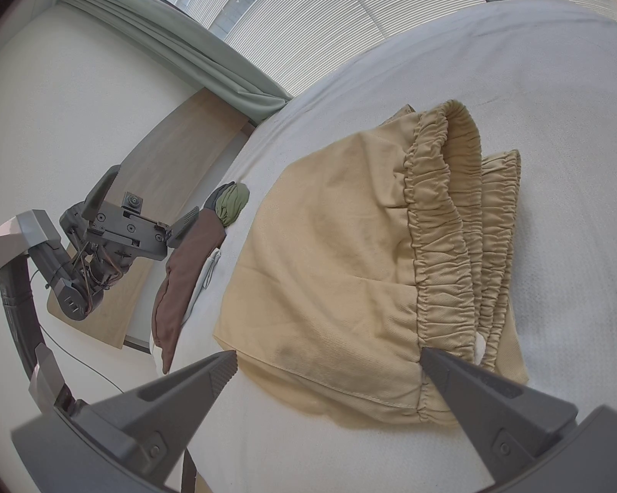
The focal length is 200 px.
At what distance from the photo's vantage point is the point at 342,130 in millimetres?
292

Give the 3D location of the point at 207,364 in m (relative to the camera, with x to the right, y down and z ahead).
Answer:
(-0.044, 0.050, 0.073)

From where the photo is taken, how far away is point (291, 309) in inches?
4.89

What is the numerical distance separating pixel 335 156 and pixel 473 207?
131 millimetres

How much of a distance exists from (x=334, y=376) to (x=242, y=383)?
0.14m

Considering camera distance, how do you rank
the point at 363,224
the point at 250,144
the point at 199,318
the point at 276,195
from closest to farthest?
the point at 363,224, the point at 276,195, the point at 199,318, the point at 250,144

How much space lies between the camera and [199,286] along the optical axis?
399mm

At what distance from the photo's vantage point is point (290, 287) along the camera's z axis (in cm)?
13.5

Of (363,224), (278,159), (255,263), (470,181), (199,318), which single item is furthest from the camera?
(278,159)

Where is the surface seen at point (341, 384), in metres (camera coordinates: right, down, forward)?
(0.016, 0.073, 0.090)

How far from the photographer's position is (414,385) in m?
0.07

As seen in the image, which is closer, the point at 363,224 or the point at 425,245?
the point at 425,245

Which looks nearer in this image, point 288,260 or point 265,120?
point 288,260

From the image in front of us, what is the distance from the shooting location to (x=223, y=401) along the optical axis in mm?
179

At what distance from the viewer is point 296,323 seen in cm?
11.7

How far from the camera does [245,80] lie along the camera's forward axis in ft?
3.17

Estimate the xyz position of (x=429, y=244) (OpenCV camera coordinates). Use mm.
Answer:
(59, -2, 86)

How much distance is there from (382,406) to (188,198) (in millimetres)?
1128

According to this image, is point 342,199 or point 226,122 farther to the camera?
point 226,122

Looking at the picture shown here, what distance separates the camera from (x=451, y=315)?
0.07 m

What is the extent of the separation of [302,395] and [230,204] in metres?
0.44

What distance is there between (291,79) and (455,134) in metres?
1.35

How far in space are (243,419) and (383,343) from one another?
0.539ft
